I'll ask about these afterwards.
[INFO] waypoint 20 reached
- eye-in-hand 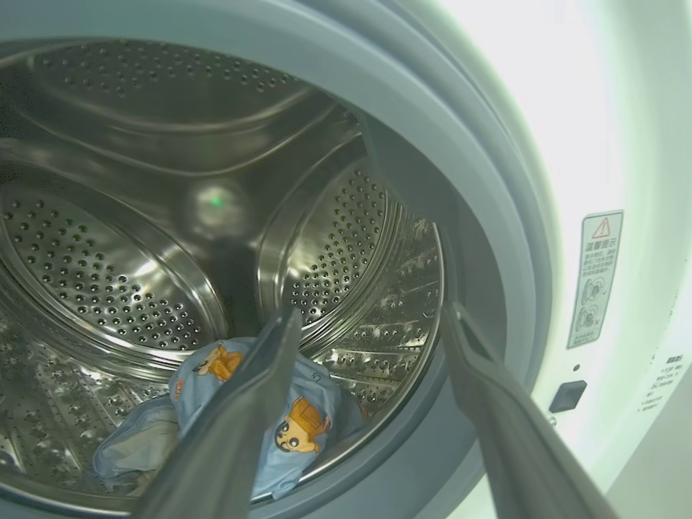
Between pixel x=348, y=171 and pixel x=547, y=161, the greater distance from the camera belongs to pixel x=348, y=171.
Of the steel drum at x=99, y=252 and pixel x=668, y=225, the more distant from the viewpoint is the steel drum at x=99, y=252.
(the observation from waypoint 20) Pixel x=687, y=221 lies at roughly 0.141 meters from the camera.
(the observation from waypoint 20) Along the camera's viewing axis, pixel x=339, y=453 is 0.270 meters out.
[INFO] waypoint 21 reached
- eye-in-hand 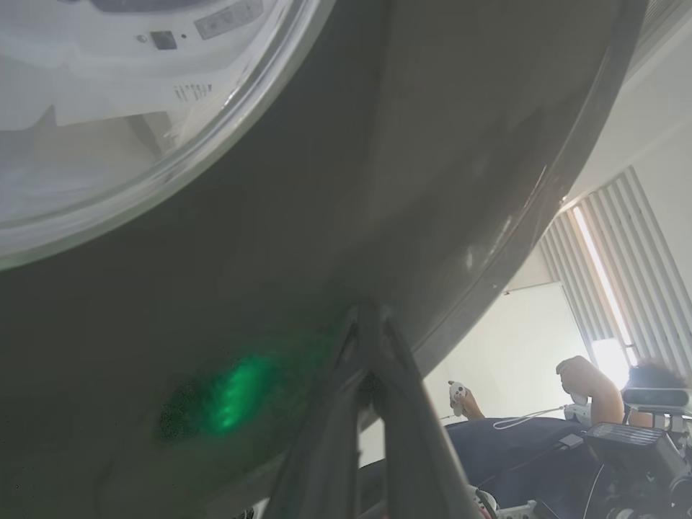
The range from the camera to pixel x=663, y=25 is 1.224 meters.
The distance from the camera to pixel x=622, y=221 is 1.733 meters.
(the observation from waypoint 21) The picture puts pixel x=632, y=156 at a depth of 1.574 meters.
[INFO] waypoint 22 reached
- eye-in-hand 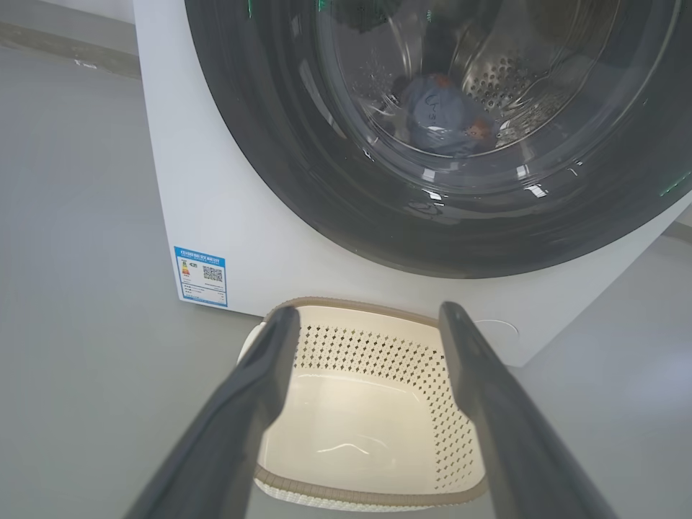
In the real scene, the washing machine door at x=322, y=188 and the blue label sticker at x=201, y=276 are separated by 0.246 meters, point to point.
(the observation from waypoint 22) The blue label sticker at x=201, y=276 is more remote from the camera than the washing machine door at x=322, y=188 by 0.151 meters.
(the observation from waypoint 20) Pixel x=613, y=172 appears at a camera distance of 0.128 meters.
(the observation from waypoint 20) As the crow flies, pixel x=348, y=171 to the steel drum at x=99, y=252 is 0.265 meters.
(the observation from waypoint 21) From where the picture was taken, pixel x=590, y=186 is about 1.829 meters away.
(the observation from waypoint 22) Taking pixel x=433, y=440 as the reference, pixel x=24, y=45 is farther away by 0.372 meters.
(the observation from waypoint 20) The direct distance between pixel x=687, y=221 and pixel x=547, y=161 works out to 0.088 meters.
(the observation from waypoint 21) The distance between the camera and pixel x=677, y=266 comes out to 1.539 meters.
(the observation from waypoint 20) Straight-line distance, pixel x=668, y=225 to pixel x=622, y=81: 0.082 meters.
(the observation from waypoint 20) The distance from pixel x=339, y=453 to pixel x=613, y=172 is 0.257 meters.
